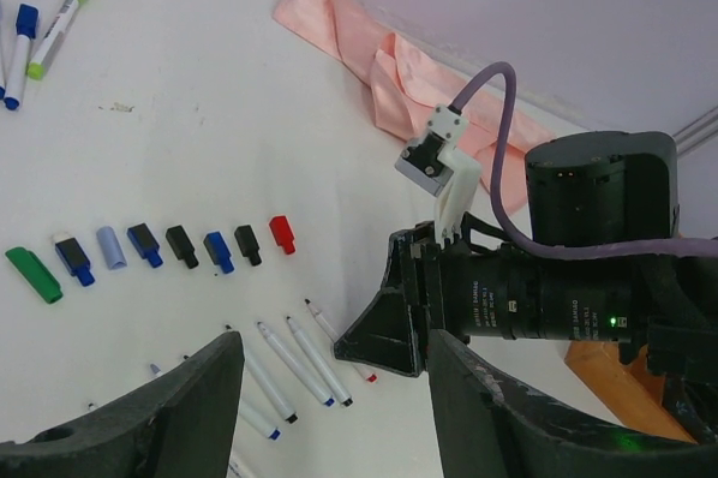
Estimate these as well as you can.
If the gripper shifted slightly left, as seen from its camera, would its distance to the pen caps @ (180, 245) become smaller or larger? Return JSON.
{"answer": "smaller"}
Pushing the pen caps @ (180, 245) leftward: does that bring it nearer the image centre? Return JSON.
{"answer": "no"}
